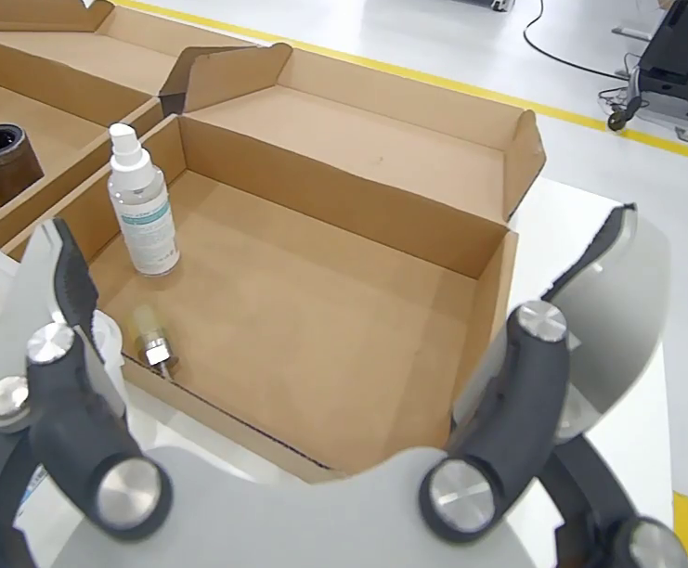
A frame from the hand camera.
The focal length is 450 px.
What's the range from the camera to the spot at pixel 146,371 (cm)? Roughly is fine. 29 centimeters from the camera.
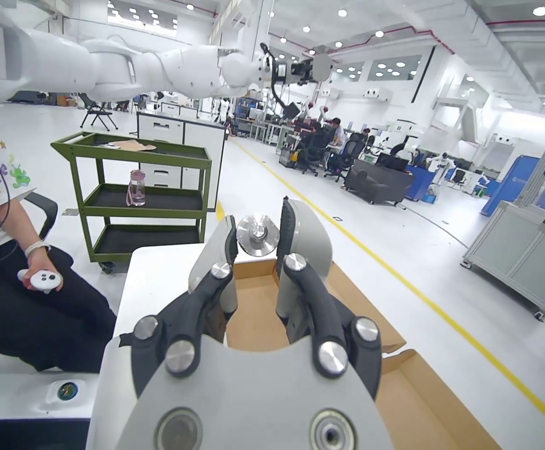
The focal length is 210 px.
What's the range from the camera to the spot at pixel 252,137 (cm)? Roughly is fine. 586 centimeters from the camera.
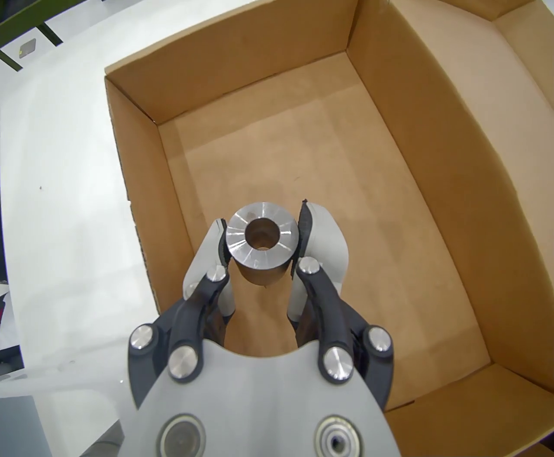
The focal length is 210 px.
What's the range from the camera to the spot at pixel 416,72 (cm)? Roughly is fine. 13 centimeters from the camera.
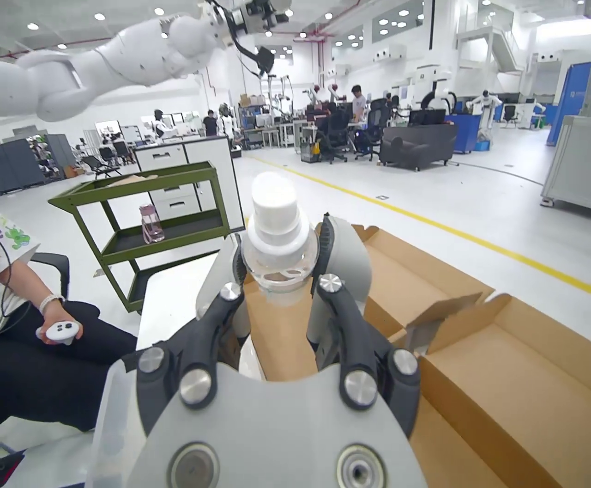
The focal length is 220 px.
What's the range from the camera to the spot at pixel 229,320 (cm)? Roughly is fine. 8 centimeters from the camera.
